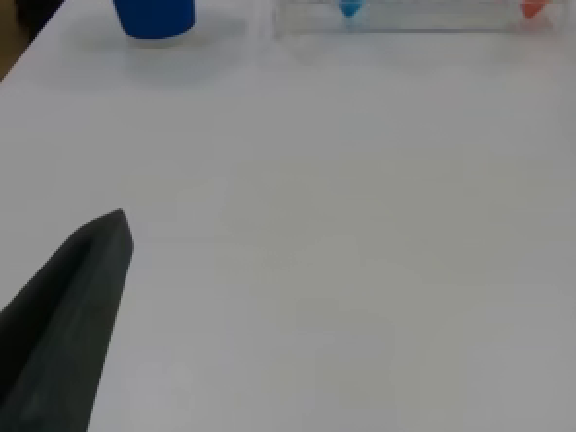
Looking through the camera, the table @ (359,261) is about 0.32 m away.
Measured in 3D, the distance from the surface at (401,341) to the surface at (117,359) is 0.13 m.
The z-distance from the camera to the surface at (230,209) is 0.36 m.
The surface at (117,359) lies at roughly 0.28 m from the camera.
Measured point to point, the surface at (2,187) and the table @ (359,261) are 0.22 m apart.
